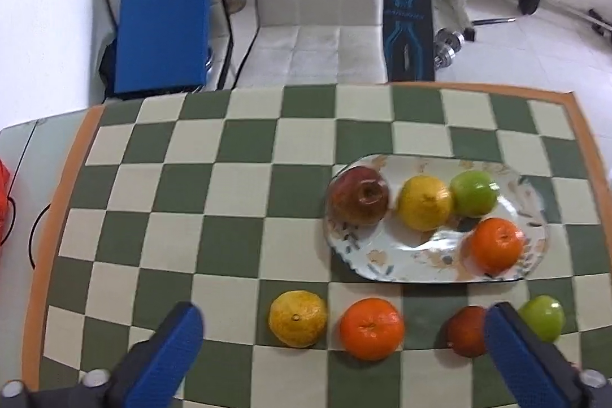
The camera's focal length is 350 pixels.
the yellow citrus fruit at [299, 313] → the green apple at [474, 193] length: 9 inches
